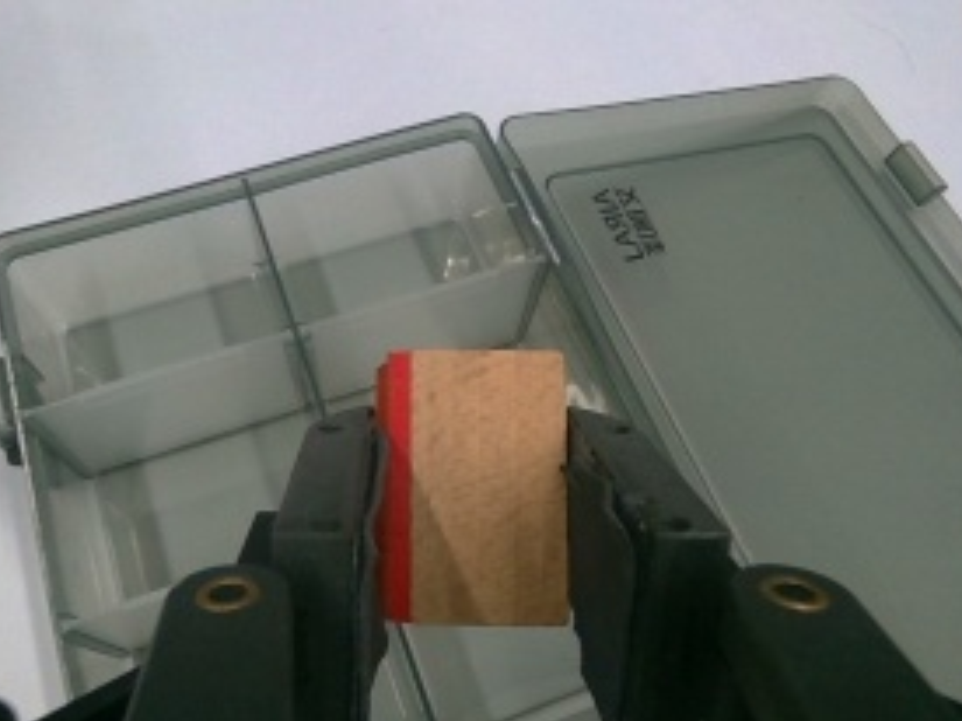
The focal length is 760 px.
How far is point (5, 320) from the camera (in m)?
0.175
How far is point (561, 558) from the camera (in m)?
0.085
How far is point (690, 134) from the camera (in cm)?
23.6
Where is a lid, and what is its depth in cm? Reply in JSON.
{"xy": [865, 404], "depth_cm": 21.2}
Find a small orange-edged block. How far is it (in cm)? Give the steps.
Pixel: (470, 404)
Opposite edges: (474, 351), (474, 624)
Apparent size = 624 − 351 = 273 px
True size ≈ 3.1 cm
Depth = focal length × true size / apparent size = 760 × 3.1 / 273 = 8.6 cm
